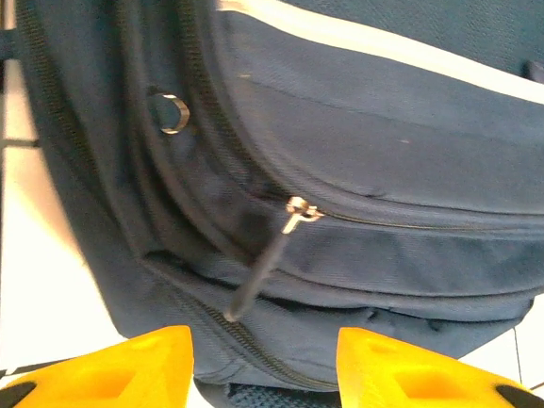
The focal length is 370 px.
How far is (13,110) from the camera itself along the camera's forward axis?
164 mm

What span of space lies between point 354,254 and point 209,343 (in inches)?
2.84

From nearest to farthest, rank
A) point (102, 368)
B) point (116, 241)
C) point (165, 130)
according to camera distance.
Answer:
point (102, 368) → point (165, 130) → point (116, 241)

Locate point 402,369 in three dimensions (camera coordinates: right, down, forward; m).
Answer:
(0.025, 0.032, 0.071)

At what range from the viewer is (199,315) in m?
0.154

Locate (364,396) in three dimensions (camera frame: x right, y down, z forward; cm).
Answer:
(1.8, 3.7, 7.2)

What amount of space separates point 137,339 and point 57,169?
106 mm

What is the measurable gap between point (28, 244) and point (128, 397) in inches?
5.23

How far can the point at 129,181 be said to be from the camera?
14.2cm

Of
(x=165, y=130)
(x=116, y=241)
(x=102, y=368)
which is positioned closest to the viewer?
(x=102, y=368)

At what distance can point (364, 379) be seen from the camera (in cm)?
7.2

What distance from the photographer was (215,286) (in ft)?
0.464

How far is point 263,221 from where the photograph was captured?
0.431 feet

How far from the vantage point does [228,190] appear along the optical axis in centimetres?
13.0

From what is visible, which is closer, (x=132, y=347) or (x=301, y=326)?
(x=132, y=347)

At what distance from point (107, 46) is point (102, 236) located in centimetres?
7.5

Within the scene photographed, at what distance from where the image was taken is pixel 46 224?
6.53 inches

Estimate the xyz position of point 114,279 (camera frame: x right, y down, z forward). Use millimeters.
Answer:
(-68, 32, 158)

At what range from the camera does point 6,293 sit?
155 mm

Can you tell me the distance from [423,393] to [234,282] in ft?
0.266

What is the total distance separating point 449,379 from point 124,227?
0.390 feet

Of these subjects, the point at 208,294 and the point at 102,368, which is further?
the point at 208,294
